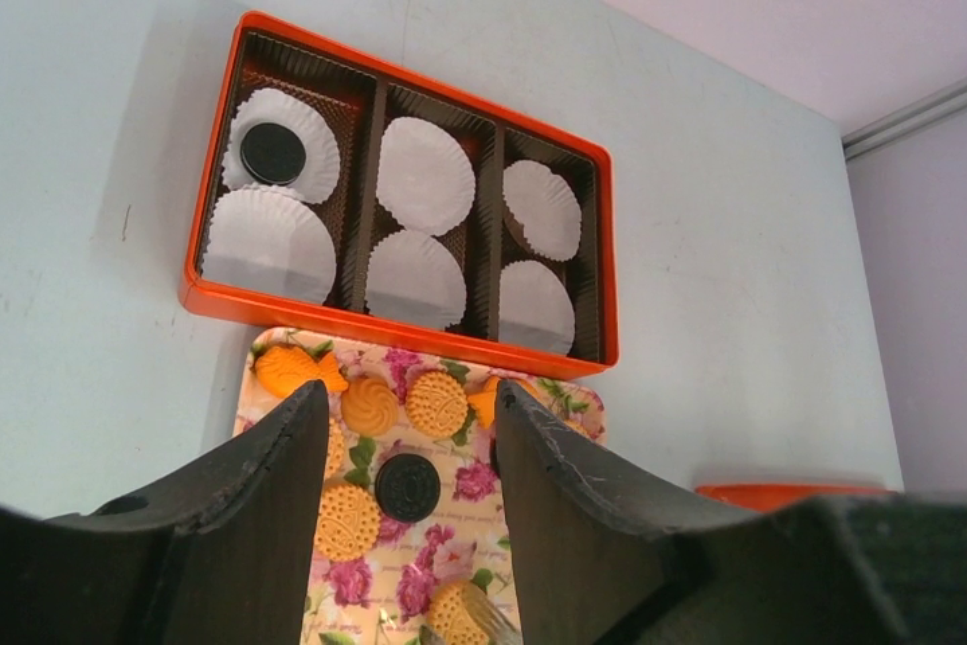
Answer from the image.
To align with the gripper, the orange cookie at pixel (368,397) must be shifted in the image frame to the right.
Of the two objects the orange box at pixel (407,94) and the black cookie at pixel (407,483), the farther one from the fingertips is the orange box.
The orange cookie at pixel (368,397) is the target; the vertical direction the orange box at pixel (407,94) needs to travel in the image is down.
